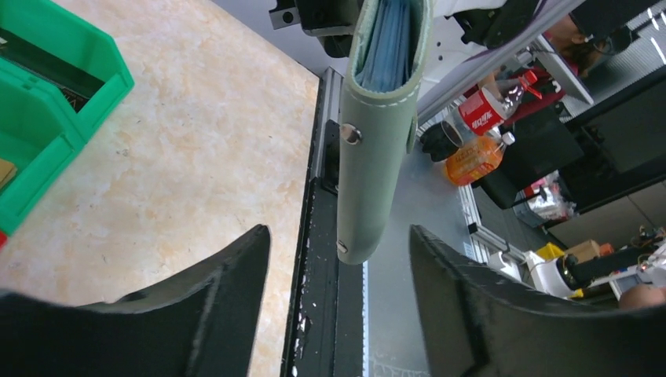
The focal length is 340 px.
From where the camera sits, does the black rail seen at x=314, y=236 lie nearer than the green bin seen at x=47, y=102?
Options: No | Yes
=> No
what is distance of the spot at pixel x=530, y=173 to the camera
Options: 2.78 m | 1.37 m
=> 2.78 m
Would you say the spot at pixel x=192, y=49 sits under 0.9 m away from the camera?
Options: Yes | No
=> Yes
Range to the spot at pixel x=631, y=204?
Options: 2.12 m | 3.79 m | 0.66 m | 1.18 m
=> 3.79 m
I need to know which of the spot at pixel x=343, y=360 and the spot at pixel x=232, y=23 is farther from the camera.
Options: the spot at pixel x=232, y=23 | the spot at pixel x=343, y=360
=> the spot at pixel x=232, y=23
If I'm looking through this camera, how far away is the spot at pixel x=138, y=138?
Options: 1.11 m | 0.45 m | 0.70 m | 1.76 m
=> 0.45 m
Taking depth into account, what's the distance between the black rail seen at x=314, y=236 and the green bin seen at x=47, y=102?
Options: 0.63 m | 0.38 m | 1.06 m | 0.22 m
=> 0.38 m
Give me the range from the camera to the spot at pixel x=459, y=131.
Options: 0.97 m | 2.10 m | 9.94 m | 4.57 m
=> 0.97 m
